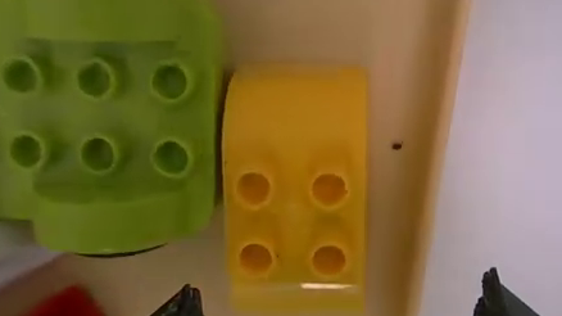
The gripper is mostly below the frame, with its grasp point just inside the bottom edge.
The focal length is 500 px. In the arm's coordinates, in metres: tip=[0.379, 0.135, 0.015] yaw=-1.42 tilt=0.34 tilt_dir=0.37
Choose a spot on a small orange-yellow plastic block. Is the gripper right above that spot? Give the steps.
Small orange-yellow plastic block: pixel (295, 129)
Where the gripper would land: (339, 277)
Gap right in the picture ≈ -0.009 m
Gap up in the picture ≈ 0.033 m
Picture right, in the arm's axes = (cos(yaw), sin(yaw)) = (cos(-1.42), sin(-1.42)) = (0.150, -0.989)
Picture up, in the arm's axes = (-sin(yaw), cos(yaw)) = (0.989, 0.150)
Move = gap right × picture right + gap up × picture up = -0.009 × (0.150, -0.989) + 0.033 × (0.989, 0.150) = (0.031, 0.014) m
Target = tip + move = (0.379, 0.135) + (0.031, 0.014) = (0.410, 0.149) m
Distance to move = √(0.031² + 0.014²) = 0.034 m
Lined up (within 0.02 m)? 0.034 ≥ 0.02, so no
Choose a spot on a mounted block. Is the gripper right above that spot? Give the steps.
Mounted block: pixel (64, 93)
Where the gripper would land: (339, 277)
Gap right in the picture ≈ -0.056 m
Gap up in the picture ≈ 0.042 m
Picture right, in the arm's axes = (cos(yaw), sin(yaw)) = (cos(-1.42), sin(-1.42)) = (0.150, -0.989)
Picture up, in the arm's axes = (-sin(yaw), cos(yaw)) = (0.989, 0.150)
Move = gap right × picture right + gap up × picture up = -0.056 × (0.150, -0.989) + 0.042 × (0.989, 0.150) = (0.033, 0.062) m
Target = tip + move = (0.379, 0.135) + (0.033, 0.062) = (0.412, 0.197) m
Distance to move = √(0.033² + 0.062²) = 0.070 m
Lined up (within 0.02 m)? 0.070 ≥ 0.02, so no
